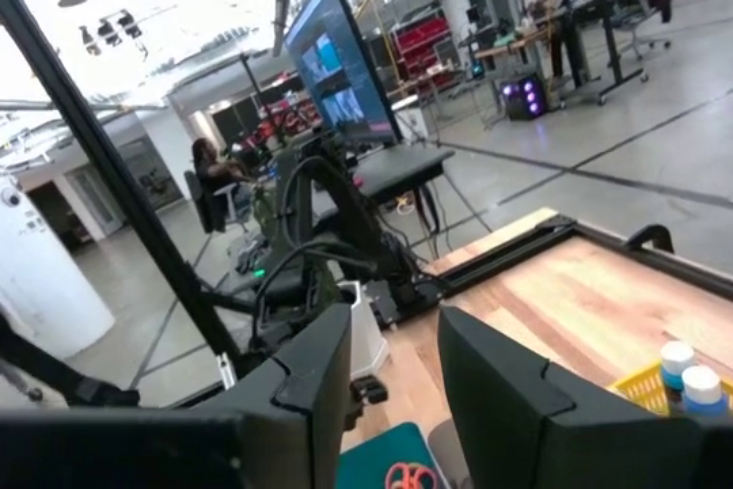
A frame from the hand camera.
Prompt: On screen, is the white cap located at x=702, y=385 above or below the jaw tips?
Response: The white cap located at x=702, y=385 appears below the jaw tips in the photo.

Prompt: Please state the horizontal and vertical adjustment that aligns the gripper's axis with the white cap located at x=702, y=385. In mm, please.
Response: You'd move 304 millimetres right and 200 millimetres down.

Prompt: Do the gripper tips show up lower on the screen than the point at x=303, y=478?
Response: No.

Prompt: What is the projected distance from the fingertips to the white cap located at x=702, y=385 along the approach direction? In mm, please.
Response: Still 231 millimetres.

